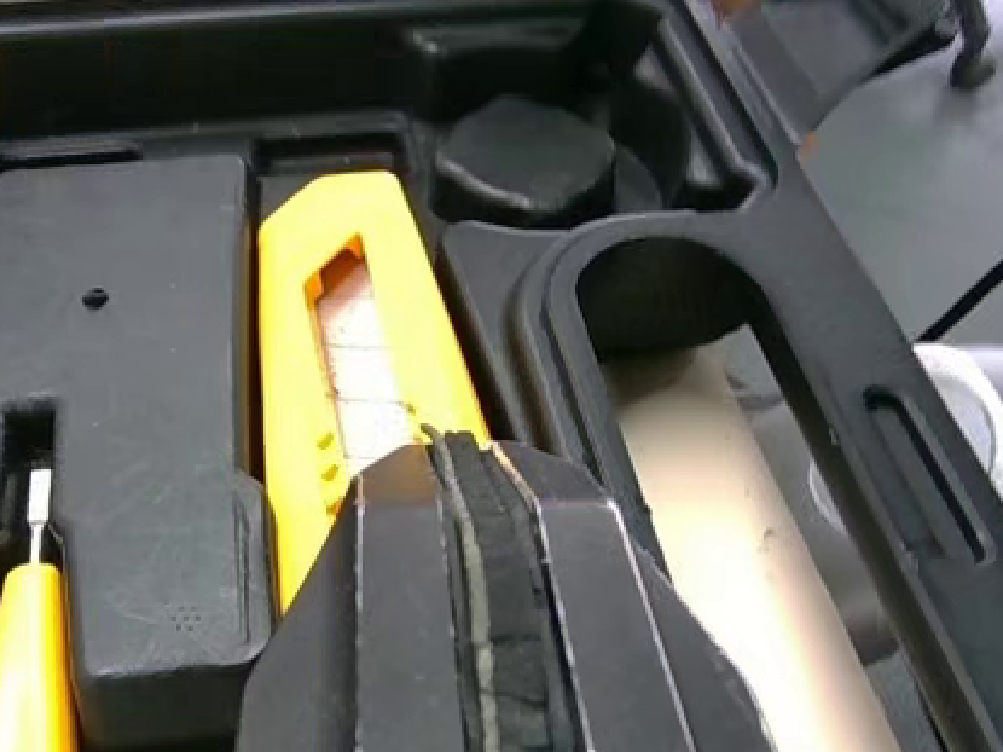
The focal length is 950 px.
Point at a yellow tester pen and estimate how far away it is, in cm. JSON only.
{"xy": [361, 363], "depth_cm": 12.5}
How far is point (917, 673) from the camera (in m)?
0.096
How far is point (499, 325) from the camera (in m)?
0.124
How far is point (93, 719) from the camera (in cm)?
9.7
